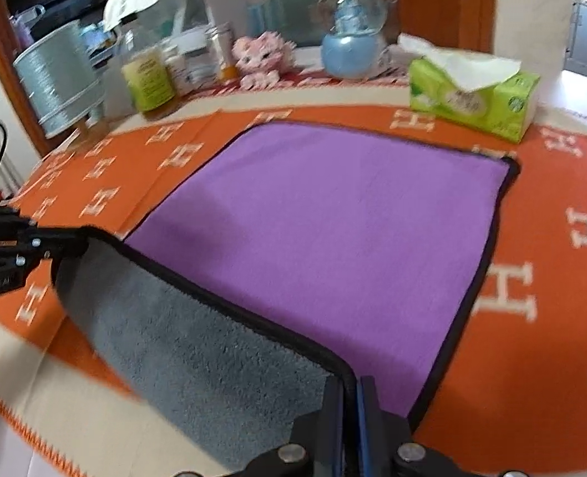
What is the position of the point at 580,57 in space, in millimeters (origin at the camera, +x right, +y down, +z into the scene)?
(2367, -1794, 1882)

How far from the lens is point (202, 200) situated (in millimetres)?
309

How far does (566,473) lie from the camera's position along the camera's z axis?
9.8 centimetres

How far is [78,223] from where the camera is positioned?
36.6 centimetres

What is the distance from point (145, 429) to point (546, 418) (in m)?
0.24

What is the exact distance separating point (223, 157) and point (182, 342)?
0.762 feet

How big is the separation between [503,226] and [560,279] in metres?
0.06

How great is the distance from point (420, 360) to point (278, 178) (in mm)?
200

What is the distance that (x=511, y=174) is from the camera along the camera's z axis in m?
0.25

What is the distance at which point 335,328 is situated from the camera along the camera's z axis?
191 mm

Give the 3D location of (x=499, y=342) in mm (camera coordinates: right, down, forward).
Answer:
(118, 57, 162)

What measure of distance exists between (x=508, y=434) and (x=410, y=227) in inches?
6.00

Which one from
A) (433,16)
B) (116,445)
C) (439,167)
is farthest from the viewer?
(433,16)

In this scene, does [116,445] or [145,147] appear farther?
[145,147]

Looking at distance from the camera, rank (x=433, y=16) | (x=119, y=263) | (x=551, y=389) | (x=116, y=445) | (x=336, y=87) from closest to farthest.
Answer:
(x=551, y=389)
(x=116, y=445)
(x=119, y=263)
(x=336, y=87)
(x=433, y=16)

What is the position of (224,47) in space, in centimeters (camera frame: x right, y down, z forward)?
(-13.1, -33.9, 52.7)

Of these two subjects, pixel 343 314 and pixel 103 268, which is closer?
pixel 343 314

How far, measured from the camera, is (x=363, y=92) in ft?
1.39

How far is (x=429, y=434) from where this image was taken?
13.9 centimetres

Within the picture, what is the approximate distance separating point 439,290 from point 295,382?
0.11 m

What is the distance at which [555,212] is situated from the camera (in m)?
0.22

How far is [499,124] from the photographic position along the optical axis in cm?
29.1

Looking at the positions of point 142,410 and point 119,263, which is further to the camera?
point 119,263
